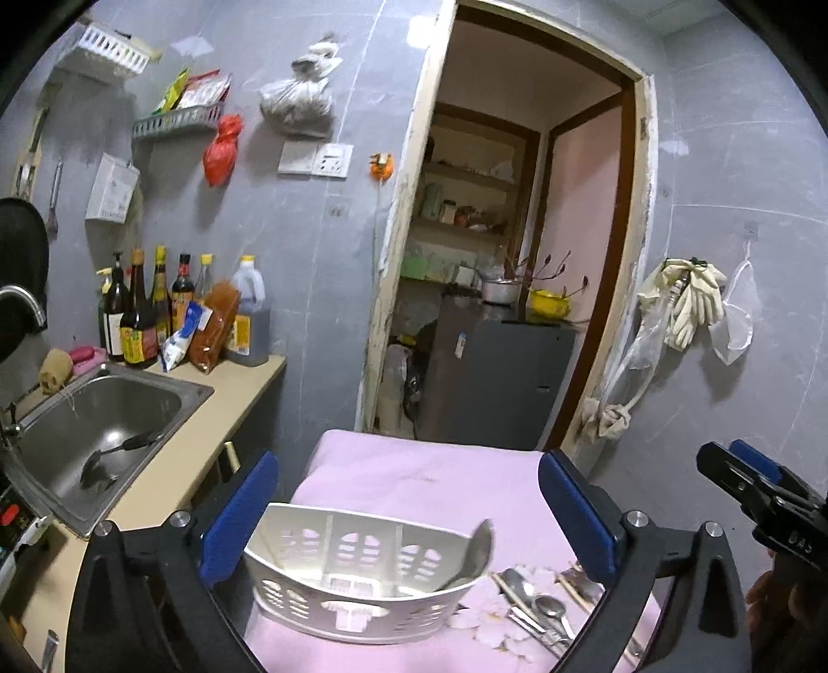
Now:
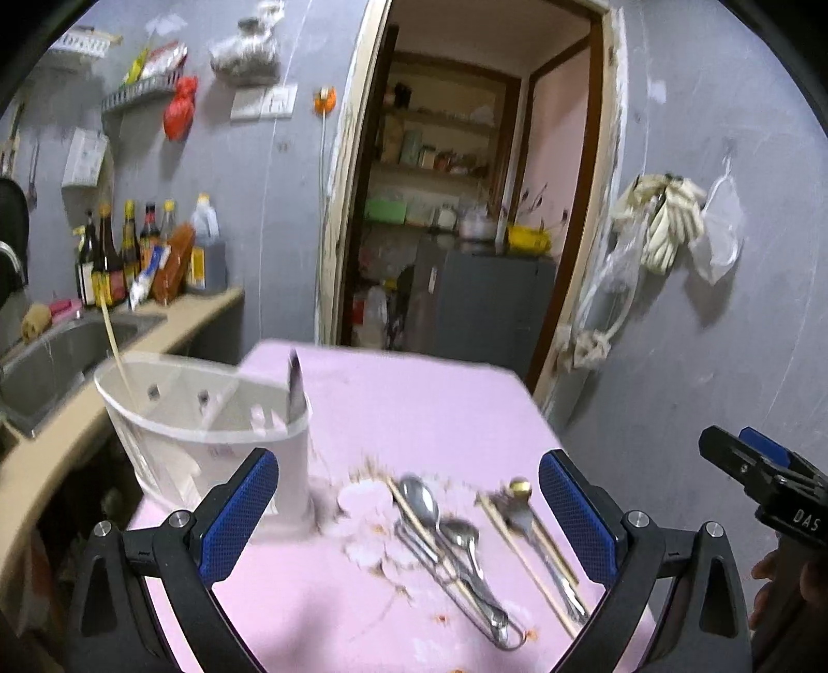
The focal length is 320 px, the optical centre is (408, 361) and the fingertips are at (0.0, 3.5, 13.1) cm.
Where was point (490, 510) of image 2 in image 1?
[567, 586]
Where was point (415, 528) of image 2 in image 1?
[522, 611]
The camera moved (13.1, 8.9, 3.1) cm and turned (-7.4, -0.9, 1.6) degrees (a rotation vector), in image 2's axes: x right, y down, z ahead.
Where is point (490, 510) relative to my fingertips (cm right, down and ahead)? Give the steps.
In image 1: (567, 586)
Lens distortion: too large to triangulate
Estimated depth ≈ 29.4 cm
Right of the camera ≈ 8.3 cm
Down from the camera ≈ 15.2 cm
From the fingertips = (right, down, depth) - fingertips = (8.3, 15.2, 29.4) - (0.0, 3.5, 13.1) = (8.3, 11.7, 16.3) cm
Would the fingertips close on that exact spot? no
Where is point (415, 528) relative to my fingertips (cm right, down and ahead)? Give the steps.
In image 1: (522, 611)
Lens distortion: too large to triangulate
Estimated depth ≈ 26.0 cm
Right of the camera ≈ 0.6 cm
Down from the camera ≈ 15.1 cm
From the fingertips = (right, down, depth) - fingertips = (0.6, 15.1, 26.0) - (0.0, 3.5, 13.1) = (0.6, 11.6, 12.9) cm
Would the fingertips close on that exact spot? no
